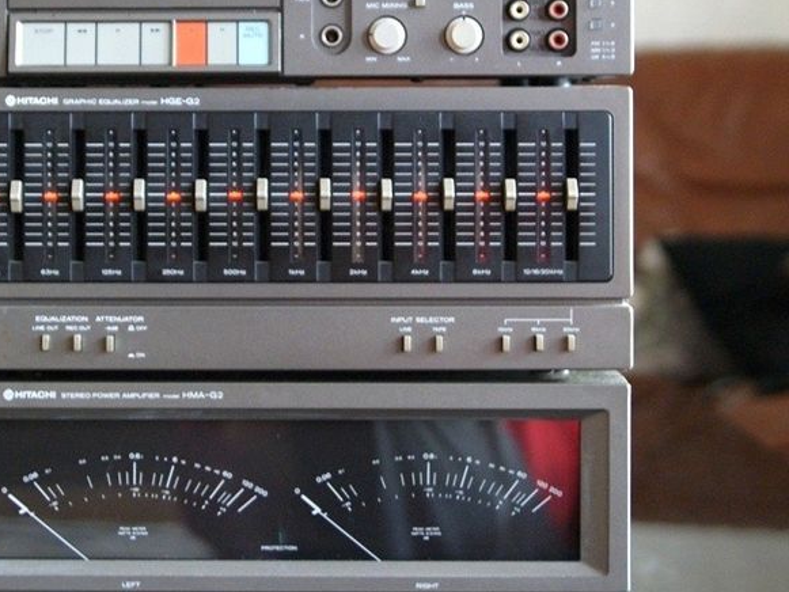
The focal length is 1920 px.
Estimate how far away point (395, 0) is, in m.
0.866
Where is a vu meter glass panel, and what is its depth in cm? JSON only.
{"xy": [279, 489], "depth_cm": 89.8}
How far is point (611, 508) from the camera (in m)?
0.866
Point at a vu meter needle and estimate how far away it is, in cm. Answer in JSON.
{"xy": [45, 526], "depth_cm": 89.4}
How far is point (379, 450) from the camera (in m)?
0.893
